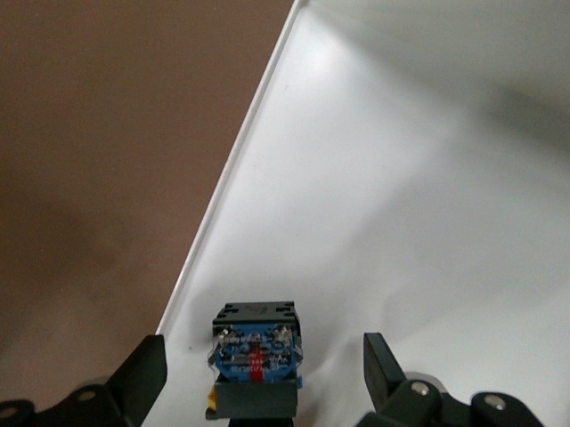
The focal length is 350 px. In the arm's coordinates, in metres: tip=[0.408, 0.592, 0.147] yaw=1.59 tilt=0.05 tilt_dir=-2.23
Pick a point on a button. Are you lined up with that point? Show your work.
Button: pixel (255, 356)
Going straight down, the gripper lands at: (264, 340)
Gap right in the image ≈ -0.001 m
Gap up in the image ≈ 0.003 m
Image right, in the arm's axes = (cos(yaw), sin(yaw)) = (cos(1.59), sin(1.59)) = (-0.019, 1.000)
Image up, in the arm's axes = (-sin(yaw), cos(yaw)) = (-1.000, -0.019)
Move = gap right * image right + gap up * image up = -0.001 * (-0.019, 1.000) + 0.003 * (-1.000, -0.019) = (-0.003, -0.001) m
Target = tip + move = (0.408, 0.592) + (-0.003, -0.001) = (0.405, 0.591) m
Distance to move = sqrt((-0.003)^2 + (-0.001)^2) = 0.003 m
Lined up (within 0.02 m)? 0.003 < 0.02, so yes
